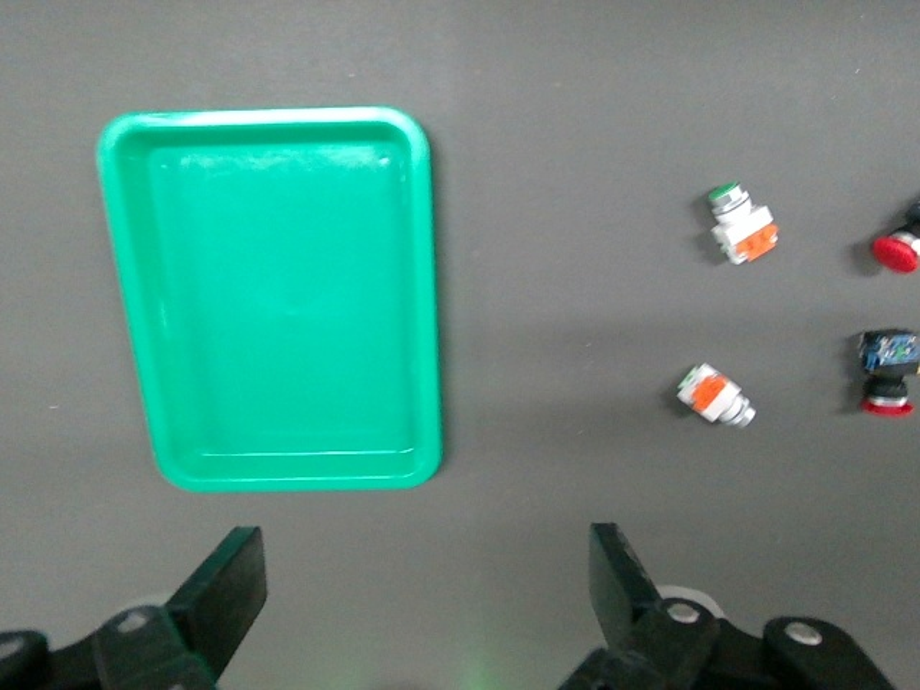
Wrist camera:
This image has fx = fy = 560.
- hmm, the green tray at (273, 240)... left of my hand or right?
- Left.
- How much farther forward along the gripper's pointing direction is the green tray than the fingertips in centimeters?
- 33.1 centimeters.
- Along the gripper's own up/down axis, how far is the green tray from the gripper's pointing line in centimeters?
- 13.0 centimeters up.
